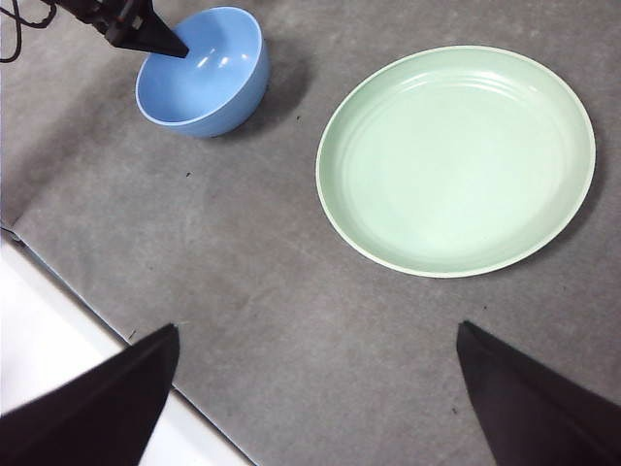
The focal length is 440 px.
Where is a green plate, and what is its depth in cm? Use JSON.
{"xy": [456, 159], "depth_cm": 34.7}
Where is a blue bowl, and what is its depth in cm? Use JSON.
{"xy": [201, 94], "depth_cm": 45.5}
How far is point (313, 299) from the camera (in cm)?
34.1
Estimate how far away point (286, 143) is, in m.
0.410
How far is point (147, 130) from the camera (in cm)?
47.4
